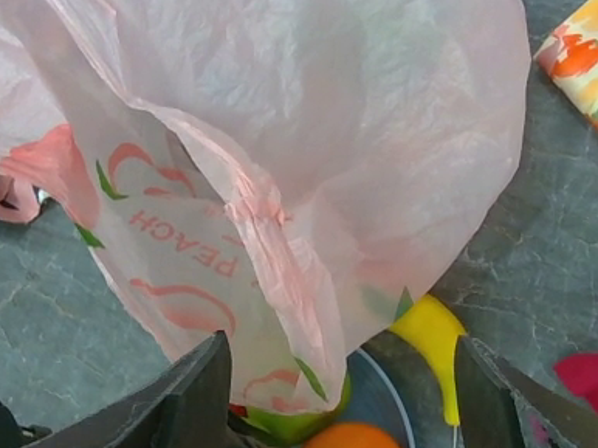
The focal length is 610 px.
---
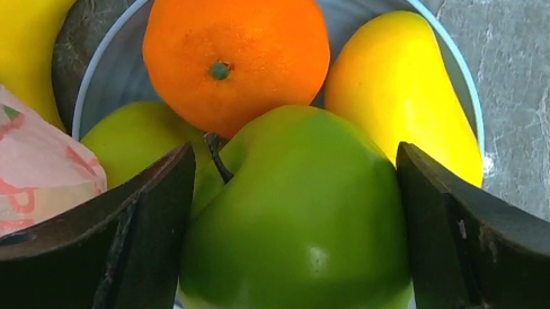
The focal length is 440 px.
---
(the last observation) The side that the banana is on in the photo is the left.
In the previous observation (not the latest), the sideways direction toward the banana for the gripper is right.
